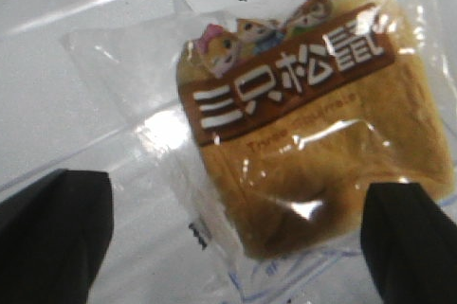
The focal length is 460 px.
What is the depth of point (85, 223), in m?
0.090
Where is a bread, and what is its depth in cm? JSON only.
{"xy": [293, 165], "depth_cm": 13.7}
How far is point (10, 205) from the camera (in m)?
0.088
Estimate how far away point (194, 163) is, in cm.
14.8
